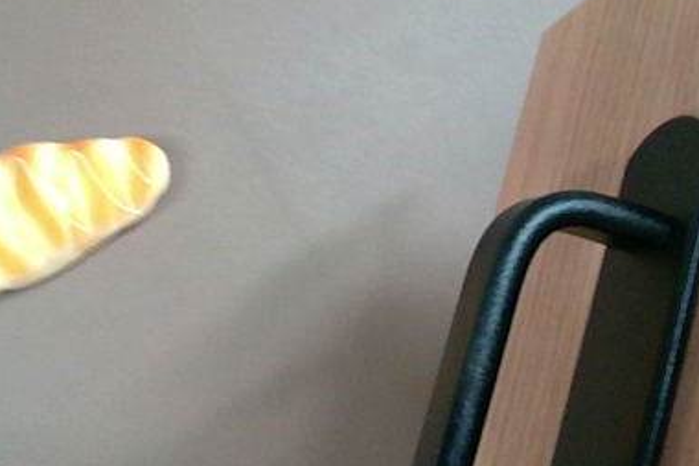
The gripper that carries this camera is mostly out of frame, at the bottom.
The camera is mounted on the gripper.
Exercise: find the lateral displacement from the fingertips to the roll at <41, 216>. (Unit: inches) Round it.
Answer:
4 inches left, approximately.
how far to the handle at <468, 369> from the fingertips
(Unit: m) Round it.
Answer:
Around 0.07 metres to the handle at <468, 369>.
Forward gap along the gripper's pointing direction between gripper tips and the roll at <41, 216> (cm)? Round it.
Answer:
Still 19 centimetres.
